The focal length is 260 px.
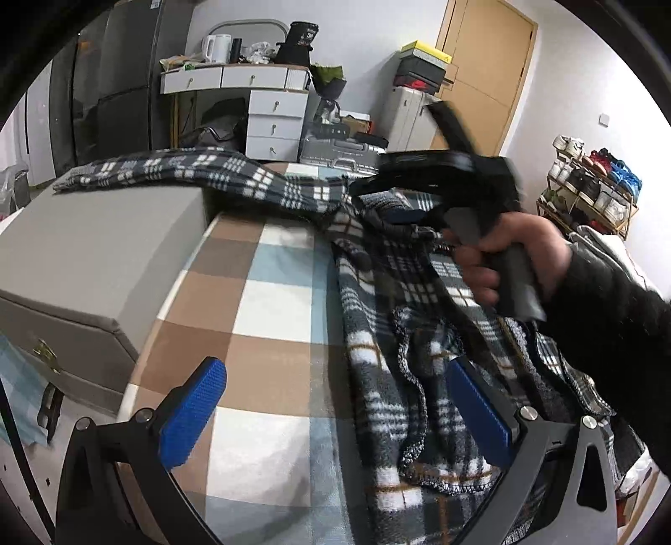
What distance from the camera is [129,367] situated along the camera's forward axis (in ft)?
0.454

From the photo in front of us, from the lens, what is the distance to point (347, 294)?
194mm

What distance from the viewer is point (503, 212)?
6.06 inches

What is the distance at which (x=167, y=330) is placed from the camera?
0.511 ft

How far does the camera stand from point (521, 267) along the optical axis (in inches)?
5.71

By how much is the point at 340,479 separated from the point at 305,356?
86 mm

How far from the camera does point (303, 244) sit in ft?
0.849

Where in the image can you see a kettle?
(218, 44)

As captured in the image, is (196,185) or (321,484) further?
(196,185)

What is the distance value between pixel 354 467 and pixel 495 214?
0.193 meters

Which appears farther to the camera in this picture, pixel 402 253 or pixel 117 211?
pixel 402 253

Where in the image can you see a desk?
(235, 80)

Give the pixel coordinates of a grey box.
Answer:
[92,252]

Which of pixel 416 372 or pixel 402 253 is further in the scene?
pixel 402 253

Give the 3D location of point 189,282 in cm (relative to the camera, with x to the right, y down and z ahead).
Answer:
(-11.9, -0.3, 19.1)

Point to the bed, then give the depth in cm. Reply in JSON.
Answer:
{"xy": [269, 319], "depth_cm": 18.6}

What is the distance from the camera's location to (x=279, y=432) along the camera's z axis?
0.427 ft

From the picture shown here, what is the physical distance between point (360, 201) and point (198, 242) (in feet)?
0.651

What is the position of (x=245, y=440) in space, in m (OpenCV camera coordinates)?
(-0.049, 0.088, 0.122)

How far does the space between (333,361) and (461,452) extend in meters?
0.106

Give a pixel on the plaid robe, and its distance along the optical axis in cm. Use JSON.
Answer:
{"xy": [390, 377], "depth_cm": 15.5}

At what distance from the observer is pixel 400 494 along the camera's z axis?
97 millimetres
